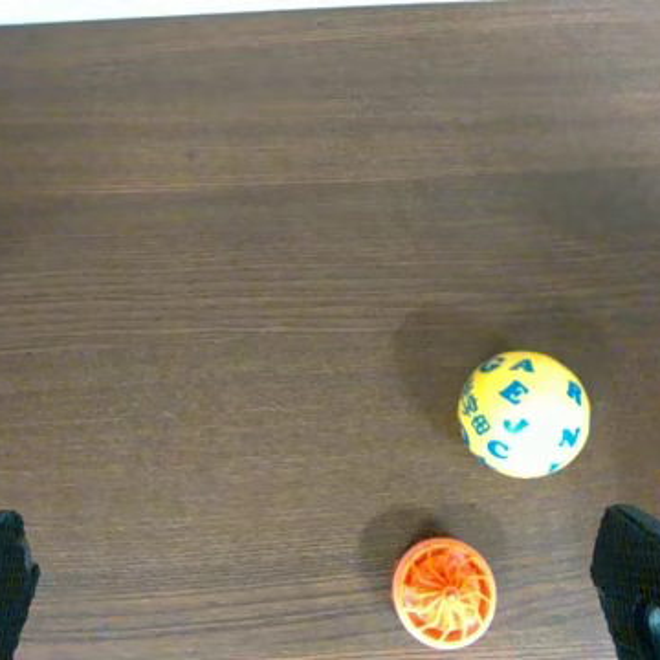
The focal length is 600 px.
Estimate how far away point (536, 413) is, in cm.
28.9
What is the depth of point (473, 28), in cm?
43.6
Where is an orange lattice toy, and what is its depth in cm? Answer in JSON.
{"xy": [446, 583], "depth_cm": 29.8}
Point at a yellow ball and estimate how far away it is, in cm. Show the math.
Location: (523, 411)
Endpoints: (459, 415), (589, 415)
Span in pixels = 589 - 459 = 130 px
Physical span ≈ 6.3 cm
Depth = focal length * physical span / span in pixels = 600 * 6.3 / 130 = 29.1 cm
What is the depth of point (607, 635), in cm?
31.6
